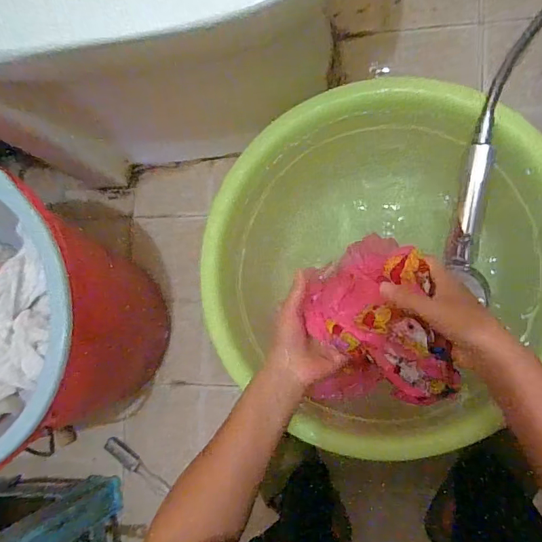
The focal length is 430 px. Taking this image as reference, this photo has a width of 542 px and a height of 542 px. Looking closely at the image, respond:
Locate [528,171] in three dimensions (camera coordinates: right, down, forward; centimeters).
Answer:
(30.3, -11.2, 50.5)

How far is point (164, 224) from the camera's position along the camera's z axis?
78.0 cm

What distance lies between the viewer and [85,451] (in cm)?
77.6

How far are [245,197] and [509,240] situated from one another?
341mm

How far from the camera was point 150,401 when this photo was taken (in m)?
0.768

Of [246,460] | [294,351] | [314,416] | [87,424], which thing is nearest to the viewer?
[246,460]

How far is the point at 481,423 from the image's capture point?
465mm

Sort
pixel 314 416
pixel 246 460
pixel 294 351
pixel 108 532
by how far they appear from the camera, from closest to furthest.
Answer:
pixel 246 460 → pixel 294 351 → pixel 314 416 → pixel 108 532

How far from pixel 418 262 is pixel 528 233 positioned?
0.163 meters

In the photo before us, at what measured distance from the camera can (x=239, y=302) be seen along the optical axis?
1.952ft

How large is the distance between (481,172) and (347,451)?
0.379 meters

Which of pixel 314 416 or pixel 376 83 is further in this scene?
pixel 376 83

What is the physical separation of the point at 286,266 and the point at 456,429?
32.4 cm

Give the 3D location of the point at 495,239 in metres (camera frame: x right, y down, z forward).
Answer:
(0.285, -0.036, 0.535)

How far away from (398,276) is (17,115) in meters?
0.544

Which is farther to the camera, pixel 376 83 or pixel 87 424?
pixel 87 424

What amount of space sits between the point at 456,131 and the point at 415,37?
27.5 centimetres

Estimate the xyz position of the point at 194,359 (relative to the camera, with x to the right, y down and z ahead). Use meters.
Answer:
(-0.134, 0.163, 0.766)

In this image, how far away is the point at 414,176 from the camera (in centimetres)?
63.1

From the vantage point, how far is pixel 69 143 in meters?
0.707

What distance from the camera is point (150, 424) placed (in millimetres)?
760

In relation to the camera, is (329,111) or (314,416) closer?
(314,416)

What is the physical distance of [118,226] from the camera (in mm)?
827
